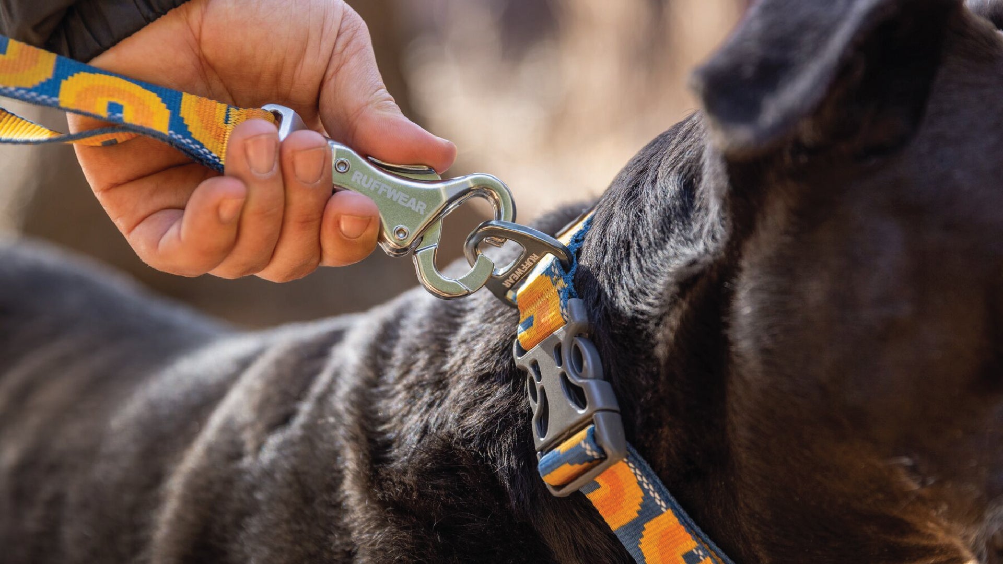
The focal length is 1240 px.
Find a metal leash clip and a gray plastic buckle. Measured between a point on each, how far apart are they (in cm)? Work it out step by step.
Metal leash clip: at (414, 207), depth ≈ 43.6 cm
Gray plastic buckle: at (571, 394), depth ≈ 39.9 cm
Offset across the image ≈ 8.1 cm
Depth offset = 43.6 − 39.9 = 3.7 cm
Straight-line distance = √(offset across the image² + depth offset²) = √(8.1² + 3.7²) = 8.9 cm
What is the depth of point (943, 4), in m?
0.36
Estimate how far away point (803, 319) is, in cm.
37.4
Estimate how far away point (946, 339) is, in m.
0.36
